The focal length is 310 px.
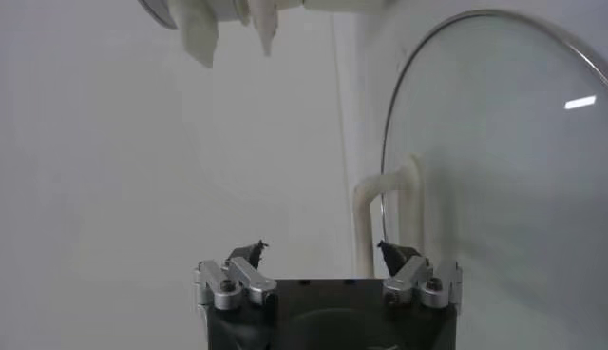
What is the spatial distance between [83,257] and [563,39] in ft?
2.142

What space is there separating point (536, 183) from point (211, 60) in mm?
275

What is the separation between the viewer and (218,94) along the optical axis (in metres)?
0.561

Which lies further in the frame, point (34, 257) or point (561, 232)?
point (34, 257)

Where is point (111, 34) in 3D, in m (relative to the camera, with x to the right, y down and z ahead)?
(-0.341, -0.248, 0.542)

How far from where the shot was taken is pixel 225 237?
0.549 m

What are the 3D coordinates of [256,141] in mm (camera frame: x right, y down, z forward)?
(-90, -63, 565)

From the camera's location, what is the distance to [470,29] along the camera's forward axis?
183 mm

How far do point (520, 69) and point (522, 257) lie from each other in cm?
9.3

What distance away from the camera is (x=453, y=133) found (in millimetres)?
212

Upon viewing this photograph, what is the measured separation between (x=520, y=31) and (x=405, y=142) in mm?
151

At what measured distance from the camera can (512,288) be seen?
168 mm

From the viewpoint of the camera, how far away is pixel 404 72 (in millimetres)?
283

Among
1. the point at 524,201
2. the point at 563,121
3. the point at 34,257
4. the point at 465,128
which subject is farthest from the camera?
the point at 34,257

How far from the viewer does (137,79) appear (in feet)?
1.790

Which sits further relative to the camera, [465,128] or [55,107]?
[55,107]

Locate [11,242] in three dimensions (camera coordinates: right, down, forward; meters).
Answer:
(-0.487, 0.108, 0.513)

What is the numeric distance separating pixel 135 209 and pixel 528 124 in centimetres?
56.3

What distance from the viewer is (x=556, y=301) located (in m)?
0.141

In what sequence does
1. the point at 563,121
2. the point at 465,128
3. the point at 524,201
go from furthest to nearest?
1. the point at 465,128
2. the point at 524,201
3. the point at 563,121

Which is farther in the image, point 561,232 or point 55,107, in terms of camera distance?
point 55,107

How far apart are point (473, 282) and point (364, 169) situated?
0.257 meters

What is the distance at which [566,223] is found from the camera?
0.434 ft
